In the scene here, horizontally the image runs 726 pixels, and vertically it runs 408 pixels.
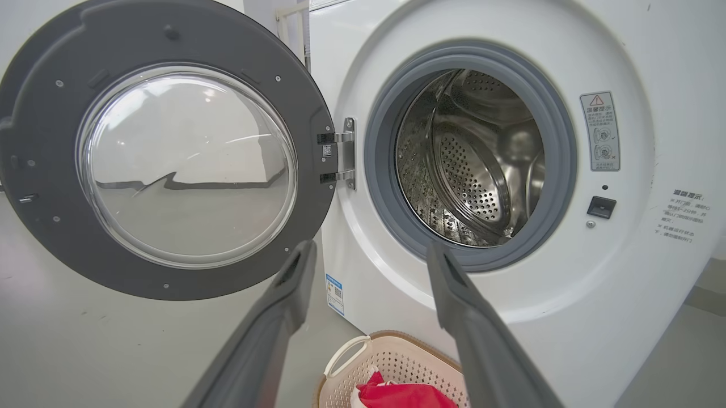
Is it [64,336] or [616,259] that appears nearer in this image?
[616,259]

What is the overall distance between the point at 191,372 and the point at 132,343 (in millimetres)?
235

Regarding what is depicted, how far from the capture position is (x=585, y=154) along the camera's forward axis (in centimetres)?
30.8

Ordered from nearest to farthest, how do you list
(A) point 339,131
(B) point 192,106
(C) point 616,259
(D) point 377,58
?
1. (C) point 616,259
2. (B) point 192,106
3. (D) point 377,58
4. (A) point 339,131

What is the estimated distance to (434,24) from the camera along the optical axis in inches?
14.89

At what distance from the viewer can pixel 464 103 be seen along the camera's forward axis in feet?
2.439

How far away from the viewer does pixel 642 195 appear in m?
0.275

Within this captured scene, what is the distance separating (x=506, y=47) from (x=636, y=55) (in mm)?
134

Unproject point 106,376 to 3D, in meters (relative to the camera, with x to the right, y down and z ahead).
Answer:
(-0.628, 0.367, 0.658)

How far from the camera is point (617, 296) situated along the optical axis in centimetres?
31.0

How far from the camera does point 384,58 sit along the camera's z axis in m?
0.453

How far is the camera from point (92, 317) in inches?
33.24

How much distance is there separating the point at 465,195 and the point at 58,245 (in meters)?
0.886

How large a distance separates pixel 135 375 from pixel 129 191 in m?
0.547

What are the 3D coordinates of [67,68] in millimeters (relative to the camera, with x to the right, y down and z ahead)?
(-364, -199, 321)

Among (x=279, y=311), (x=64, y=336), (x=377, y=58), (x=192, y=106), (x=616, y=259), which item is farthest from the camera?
(x=64, y=336)

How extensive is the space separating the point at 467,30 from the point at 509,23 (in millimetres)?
53

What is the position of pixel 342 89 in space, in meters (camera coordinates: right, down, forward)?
(-0.034, -0.263, 0.518)

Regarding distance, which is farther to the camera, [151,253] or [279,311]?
[151,253]

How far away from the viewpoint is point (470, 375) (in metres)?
0.070

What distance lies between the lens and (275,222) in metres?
0.531

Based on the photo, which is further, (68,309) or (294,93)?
(68,309)

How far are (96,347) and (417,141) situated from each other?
107.4cm
